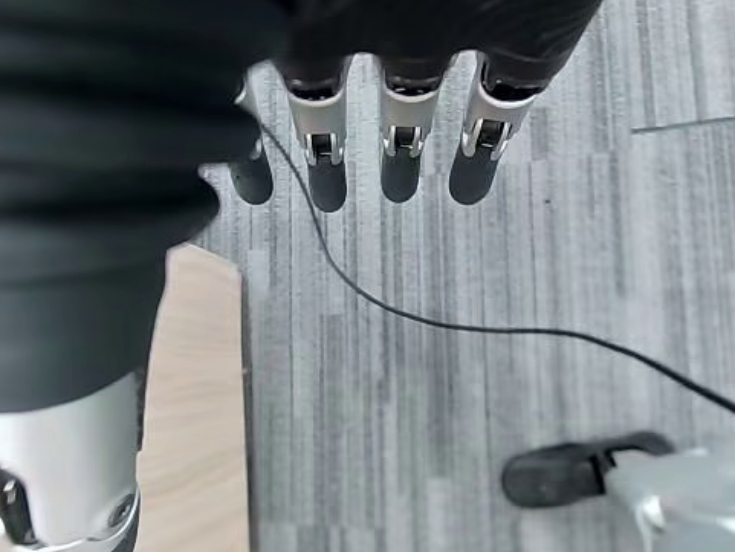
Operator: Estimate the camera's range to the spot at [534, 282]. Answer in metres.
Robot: It's roughly 0.631 m from the lens.
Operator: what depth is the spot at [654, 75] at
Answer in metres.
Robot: Roughly 0.653 m.
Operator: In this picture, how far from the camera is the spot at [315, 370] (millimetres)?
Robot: 647 mm from the camera.
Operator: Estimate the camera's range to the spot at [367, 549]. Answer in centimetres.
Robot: The camera is 60.4 cm from the spot at [367, 549].
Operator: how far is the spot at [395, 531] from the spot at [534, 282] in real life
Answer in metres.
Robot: Somewhere around 0.356 m.
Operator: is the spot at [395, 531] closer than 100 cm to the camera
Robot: Yes
